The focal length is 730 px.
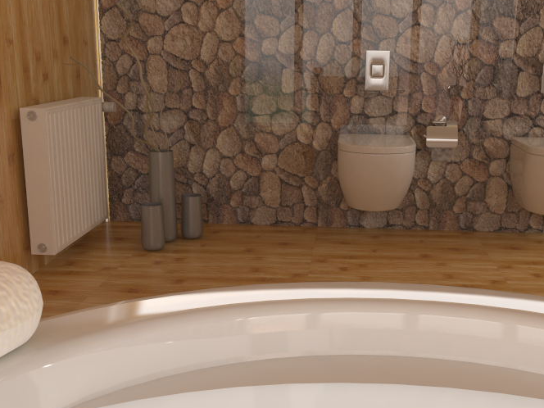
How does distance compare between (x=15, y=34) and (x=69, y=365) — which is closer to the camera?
(x=69, y=365)

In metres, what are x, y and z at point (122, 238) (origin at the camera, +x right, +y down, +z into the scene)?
(-0.75, 0.18, 3.68)

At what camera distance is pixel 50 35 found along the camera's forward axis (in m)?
3.26

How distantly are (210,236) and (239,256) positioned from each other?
16.2 inches

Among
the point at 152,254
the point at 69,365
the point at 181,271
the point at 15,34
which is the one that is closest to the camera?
the point at 69,365

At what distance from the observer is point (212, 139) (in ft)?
12.7

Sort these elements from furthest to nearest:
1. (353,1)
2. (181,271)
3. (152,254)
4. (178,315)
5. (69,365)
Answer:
(353,1), (152,254), (181,271), (178,315), (69,365)

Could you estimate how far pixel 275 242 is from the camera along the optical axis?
3628 millimetres

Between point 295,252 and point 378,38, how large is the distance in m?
1.17

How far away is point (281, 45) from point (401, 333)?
124 inches

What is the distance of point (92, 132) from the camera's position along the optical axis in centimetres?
344

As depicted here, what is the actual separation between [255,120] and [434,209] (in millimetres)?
1058

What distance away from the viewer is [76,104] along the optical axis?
3249mm

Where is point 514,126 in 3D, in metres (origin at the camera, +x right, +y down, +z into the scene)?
(1.24, -0.40, 3.70)

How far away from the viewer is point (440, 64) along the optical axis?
368 cm

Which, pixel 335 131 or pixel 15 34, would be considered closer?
pixel 15 34

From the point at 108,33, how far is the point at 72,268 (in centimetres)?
133

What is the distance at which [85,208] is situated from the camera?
336 centimetres

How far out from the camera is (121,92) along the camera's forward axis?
388 centimetres

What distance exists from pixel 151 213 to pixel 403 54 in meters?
1.49

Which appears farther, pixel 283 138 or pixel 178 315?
pixel 283 138

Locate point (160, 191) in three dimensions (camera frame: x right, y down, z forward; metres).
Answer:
(-0.54, -0.06, 3.53)

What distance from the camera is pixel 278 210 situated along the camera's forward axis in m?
3.92
